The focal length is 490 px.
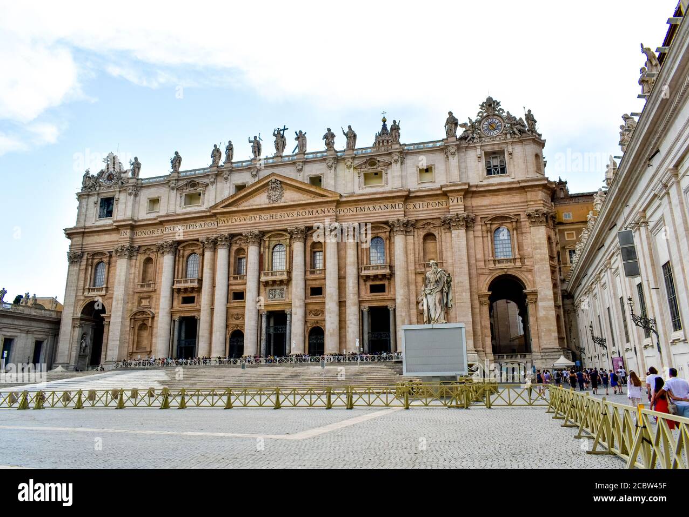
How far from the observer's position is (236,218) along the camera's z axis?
4829 cm

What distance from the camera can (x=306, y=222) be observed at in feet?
151

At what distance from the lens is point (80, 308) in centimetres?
5106

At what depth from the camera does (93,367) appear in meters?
49.8

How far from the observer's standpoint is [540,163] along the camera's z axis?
4459cm

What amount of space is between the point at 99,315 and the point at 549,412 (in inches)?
1944

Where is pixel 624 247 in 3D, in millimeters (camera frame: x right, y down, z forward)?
(10625, -403, 18724)

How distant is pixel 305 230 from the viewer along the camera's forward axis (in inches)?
1810

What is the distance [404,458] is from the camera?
28.0 feet

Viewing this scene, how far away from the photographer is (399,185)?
45.6 meters

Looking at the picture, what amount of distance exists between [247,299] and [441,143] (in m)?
23.1

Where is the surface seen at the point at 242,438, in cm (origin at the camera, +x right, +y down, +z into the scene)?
(-241, 426, 1168)

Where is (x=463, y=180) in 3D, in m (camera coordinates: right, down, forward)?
(10.74, -7.06, 44.58)

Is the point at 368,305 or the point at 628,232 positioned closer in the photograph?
the point at 628,232

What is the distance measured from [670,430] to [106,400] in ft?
76.7

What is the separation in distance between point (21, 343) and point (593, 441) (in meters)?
54.7

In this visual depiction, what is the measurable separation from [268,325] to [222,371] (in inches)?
394

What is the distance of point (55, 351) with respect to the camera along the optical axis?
176 ft

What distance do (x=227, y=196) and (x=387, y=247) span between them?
17.5 meters
